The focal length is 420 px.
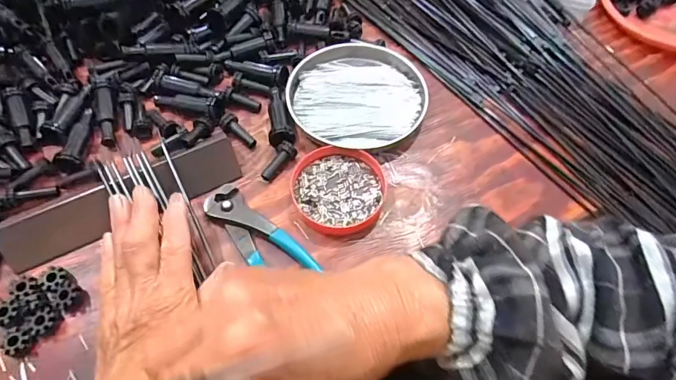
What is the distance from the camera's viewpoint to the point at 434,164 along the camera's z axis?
15.45 inches

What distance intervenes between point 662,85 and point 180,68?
490 mm

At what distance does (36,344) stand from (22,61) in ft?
0.948

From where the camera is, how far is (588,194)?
0.375 meters

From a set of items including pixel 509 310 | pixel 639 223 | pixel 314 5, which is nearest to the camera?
pixel 509 310

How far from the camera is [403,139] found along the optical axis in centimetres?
40.0

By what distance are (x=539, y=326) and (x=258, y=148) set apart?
28.7 centimetres

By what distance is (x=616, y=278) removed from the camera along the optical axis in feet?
0.691

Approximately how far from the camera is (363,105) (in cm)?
41.3

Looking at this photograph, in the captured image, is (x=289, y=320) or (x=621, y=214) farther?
(x=621, y=214)

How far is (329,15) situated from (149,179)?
28.0 cm

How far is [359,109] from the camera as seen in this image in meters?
0.412

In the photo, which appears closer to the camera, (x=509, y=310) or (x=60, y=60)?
(x=509, y=310)

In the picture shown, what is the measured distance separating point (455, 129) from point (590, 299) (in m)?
0.232

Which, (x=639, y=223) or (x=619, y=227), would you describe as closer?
(x=619, y=227)

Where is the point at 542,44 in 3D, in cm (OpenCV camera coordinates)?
(21.4, -15.2, 44.3)

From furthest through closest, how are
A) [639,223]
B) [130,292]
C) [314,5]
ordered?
[314,5], [639,223], [130,292]

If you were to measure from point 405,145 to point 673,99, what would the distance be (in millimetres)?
277

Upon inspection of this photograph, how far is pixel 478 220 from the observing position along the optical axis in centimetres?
23.2

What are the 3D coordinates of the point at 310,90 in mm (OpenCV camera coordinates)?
(-27, -99, 421)

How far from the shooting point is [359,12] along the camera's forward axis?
1.585 ft

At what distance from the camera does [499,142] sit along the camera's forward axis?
0.402 m

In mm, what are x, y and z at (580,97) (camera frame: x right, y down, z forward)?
(239, -91, 417)
